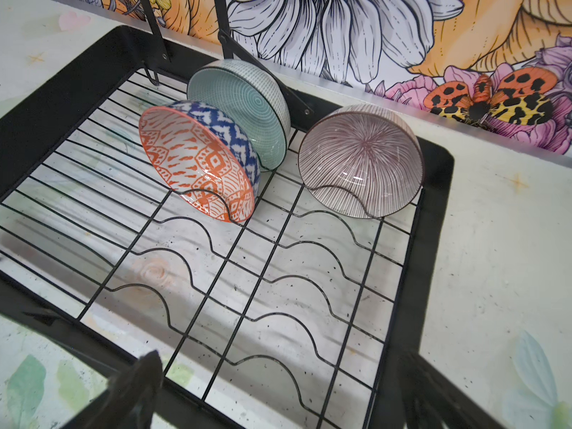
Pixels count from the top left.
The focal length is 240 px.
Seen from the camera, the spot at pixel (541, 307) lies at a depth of 25 centimetres.
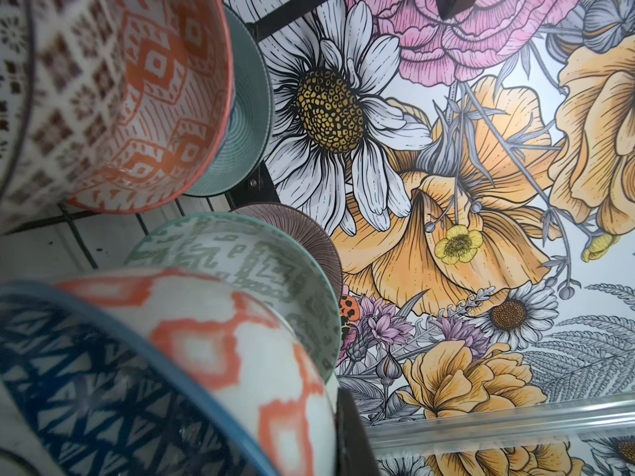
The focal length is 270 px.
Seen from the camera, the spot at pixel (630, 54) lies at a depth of 29 centimetres.
